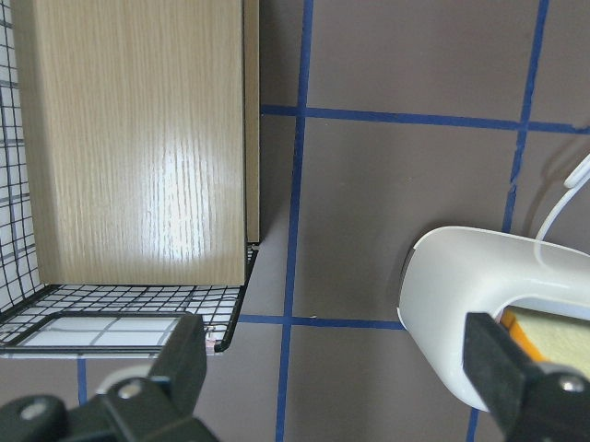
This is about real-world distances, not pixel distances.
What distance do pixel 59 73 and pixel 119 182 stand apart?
0.097 metres

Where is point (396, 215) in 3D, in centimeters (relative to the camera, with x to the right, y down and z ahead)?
(10.9, -0.6, 47.7)

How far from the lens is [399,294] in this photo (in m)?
0.490

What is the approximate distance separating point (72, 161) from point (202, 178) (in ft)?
0.345

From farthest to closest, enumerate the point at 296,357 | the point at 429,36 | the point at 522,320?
the point at 296,357
the point at 429,36
the point at 522,320

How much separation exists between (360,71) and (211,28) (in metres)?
0.178

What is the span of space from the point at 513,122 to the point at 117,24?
1.320ft

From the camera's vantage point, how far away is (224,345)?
298mm

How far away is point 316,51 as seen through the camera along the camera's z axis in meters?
0.453

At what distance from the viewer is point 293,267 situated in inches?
19.01

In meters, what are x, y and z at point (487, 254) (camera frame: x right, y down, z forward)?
(0.161, 0.030, 0.365)

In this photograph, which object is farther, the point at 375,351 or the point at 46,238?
the point at 375,351

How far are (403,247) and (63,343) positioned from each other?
34.2 centimetres

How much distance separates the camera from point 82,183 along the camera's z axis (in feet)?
1.149

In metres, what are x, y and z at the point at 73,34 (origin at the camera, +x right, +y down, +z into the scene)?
(-0.176, -0.145, 0.332)

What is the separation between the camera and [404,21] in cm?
45.1

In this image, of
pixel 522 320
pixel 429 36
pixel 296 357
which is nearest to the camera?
pixel 522 320

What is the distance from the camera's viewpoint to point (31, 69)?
13.26 inches

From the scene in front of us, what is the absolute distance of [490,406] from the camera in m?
0.125

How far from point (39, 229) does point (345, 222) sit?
296 mm

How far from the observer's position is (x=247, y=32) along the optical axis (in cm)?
41.4

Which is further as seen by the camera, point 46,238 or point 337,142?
point 337,142

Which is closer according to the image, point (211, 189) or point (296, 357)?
point (211, 189)
